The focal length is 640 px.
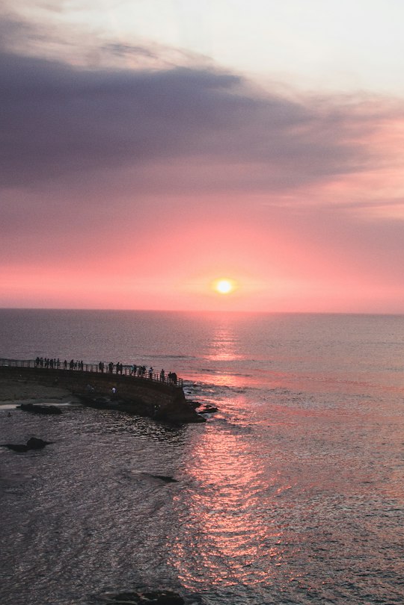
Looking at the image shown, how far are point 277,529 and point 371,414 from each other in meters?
44.1

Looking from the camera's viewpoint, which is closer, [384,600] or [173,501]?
[384,600]

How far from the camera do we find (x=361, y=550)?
33206mm

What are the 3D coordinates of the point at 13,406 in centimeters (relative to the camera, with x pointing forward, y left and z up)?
(7832, 2268, -1308)

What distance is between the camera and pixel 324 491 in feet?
146

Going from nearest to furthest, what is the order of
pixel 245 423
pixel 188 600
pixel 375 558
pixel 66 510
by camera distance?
pixel 188 600 < pixel 375 558 < pixel 66 510 < pixel 245 423

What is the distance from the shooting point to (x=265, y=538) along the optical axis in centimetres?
3512

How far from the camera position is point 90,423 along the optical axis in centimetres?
6900

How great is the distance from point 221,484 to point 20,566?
1892 cm

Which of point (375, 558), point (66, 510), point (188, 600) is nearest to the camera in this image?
point (188, 600)

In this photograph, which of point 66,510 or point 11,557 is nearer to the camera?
point 11,557

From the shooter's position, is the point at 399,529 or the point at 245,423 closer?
the point at 399,529

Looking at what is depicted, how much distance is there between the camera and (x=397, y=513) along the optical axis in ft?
129

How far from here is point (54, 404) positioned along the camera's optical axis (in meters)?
80.1

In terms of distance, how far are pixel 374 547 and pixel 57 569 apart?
1651 cm

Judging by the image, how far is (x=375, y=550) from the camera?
3320 cm

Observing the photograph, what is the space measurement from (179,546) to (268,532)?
577cm

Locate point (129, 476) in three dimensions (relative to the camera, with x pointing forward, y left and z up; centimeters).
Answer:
(4720, 535, -1317)

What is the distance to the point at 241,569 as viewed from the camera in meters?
30.7

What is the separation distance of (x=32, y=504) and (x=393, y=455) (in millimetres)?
31550

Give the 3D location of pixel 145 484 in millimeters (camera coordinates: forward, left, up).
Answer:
(45324, 3980, -13202)

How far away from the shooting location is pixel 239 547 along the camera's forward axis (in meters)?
33.8

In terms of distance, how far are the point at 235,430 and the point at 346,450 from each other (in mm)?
14006
